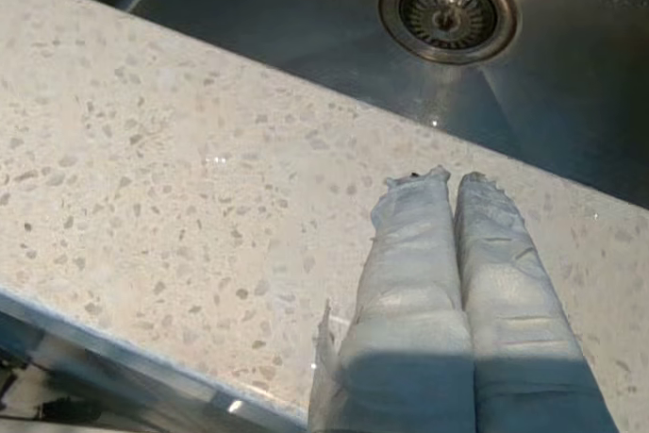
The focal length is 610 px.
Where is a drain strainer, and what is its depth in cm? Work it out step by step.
Location: (447, 11)
Edges: (380, 13), (514, 13)
Apparent span = 514 − 380 = 134 px
True span ≈ 11.7 cm
Distance from the camera = focal length × true span / apparent span = 610 × 11.7 / 134 = 53.3 cm
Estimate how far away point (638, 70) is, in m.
0.51
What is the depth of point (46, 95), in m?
0.19
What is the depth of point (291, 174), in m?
0.18
